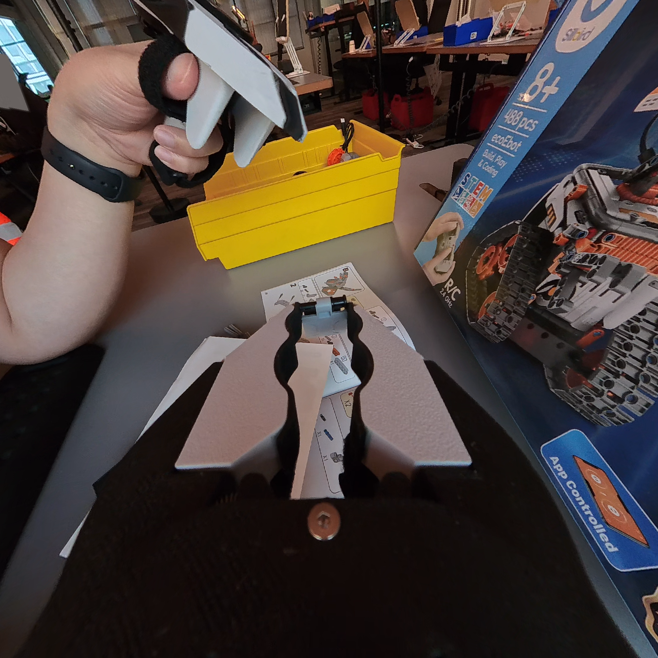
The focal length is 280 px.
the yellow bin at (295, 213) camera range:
15 inches
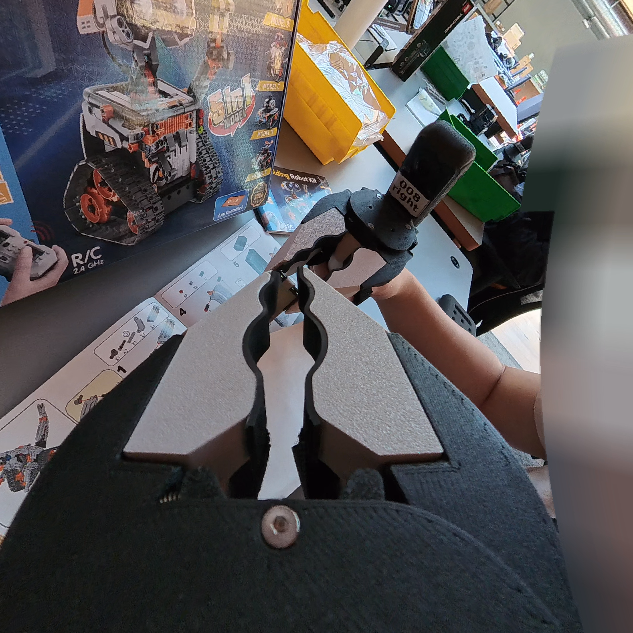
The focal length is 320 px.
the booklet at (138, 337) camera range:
10 inches
